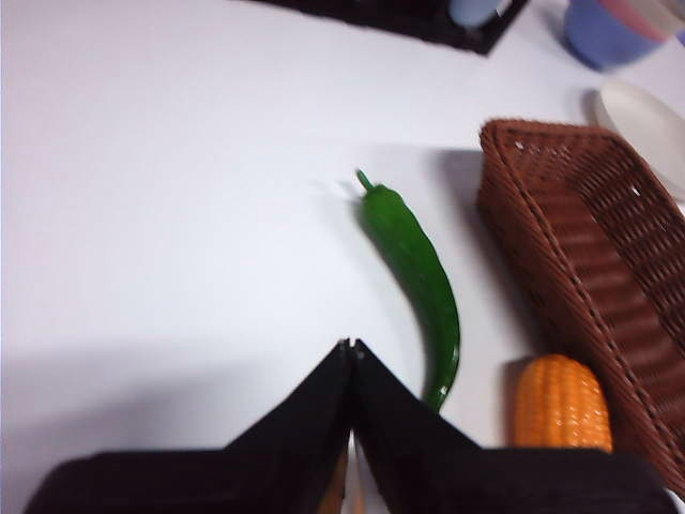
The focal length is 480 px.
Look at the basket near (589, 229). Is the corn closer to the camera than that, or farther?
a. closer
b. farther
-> a. closer
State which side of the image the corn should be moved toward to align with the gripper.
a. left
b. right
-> a. left
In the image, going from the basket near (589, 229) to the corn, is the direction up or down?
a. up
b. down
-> b. down
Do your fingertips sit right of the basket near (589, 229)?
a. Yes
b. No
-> b. No
